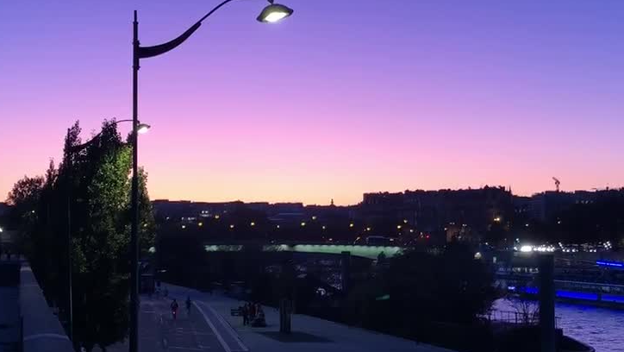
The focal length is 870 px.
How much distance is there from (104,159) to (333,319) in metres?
55.4

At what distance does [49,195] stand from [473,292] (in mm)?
40244

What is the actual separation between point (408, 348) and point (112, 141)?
102ft

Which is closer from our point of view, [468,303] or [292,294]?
[468,303]

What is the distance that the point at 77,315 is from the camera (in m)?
23.6

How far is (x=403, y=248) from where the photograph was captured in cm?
7322

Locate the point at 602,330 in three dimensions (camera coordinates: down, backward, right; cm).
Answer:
(1364, -7684, 2567)

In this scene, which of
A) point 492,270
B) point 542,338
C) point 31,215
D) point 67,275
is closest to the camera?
point 67,275

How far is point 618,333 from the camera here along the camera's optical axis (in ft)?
247

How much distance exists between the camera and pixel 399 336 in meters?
63.0

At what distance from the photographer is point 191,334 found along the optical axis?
178 ft

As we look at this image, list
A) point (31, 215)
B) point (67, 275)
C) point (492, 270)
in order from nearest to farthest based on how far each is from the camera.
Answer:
point (67, 275)
point (31, 215)
point (492, 270)

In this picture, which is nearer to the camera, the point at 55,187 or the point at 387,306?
the point at 55,187

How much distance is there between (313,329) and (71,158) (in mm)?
39045

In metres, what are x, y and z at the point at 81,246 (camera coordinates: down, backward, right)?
(1.90, -23.65, -6.23)

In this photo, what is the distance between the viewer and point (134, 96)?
539 inches

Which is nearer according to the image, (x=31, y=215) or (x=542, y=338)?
(x=31, y=215)

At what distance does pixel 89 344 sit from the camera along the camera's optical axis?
2409 centimetres

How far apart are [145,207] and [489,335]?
37.2m

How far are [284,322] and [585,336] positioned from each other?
29136 millimetres

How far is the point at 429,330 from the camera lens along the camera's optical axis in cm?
5947

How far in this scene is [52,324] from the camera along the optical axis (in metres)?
11.0

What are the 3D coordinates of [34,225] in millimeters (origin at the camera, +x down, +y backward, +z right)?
(1778, -31418, -9985)
